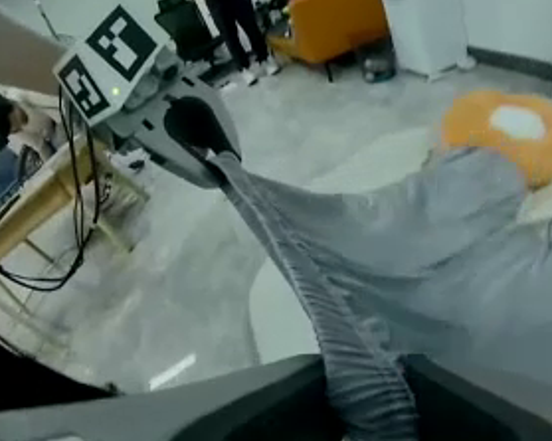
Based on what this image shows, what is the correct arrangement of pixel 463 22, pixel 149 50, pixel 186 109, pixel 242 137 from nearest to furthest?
pixel 149 50
pixel 186 109
pixel 463 22
pixel 242 137

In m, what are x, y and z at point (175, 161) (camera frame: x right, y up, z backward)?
(-0.100, 0.057, -0.302)

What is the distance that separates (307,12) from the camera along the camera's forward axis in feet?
4.78

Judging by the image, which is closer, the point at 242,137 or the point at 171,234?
the point at 171,234

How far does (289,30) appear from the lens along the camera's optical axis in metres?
1.72

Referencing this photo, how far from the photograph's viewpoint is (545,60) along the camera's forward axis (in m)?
0.79

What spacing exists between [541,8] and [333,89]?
1.13m

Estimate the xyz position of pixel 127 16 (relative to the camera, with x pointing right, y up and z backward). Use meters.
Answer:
(-0.144, 0.177, -0.244)

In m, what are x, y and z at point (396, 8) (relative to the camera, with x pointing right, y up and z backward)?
(0.510, 1.025, -1.173)

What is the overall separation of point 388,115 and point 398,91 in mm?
230

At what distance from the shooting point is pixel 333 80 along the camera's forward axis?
5.699 ft

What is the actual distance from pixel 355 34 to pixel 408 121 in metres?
0.85

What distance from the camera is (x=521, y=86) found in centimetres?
89.4

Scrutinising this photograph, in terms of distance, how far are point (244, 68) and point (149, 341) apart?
2.33m

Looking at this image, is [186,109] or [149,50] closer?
[149,50]

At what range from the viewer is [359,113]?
1.29 meters

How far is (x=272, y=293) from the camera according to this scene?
1.631 feet

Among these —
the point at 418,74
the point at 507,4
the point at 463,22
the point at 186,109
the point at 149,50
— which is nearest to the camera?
the point at 149,50

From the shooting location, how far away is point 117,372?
875mm

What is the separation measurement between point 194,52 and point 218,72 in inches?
13.90

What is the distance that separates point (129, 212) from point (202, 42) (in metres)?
2.45

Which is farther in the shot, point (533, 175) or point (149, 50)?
point (533, 175)

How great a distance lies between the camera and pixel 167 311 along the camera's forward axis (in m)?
0.94
